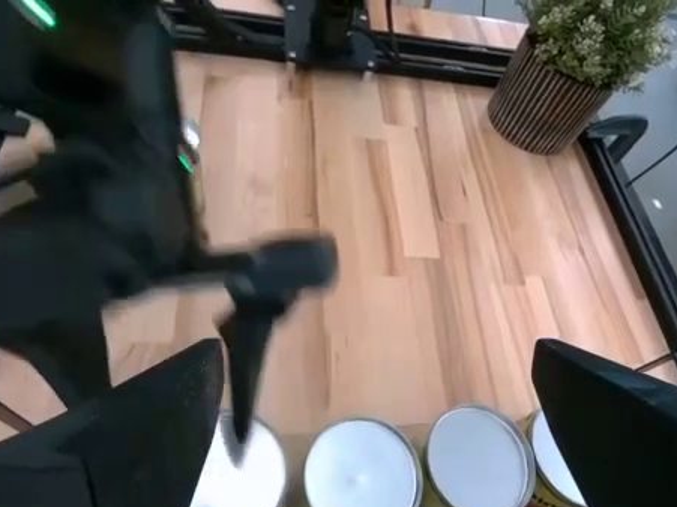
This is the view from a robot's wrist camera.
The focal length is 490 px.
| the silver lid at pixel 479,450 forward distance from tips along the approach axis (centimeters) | 14.1 |
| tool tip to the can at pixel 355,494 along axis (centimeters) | 11.1 |
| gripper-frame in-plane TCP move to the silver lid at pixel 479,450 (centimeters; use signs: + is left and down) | (-7.4, 14.9) |
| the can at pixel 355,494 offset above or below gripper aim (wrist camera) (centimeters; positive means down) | 15.2 |
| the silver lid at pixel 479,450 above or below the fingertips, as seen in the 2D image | below |
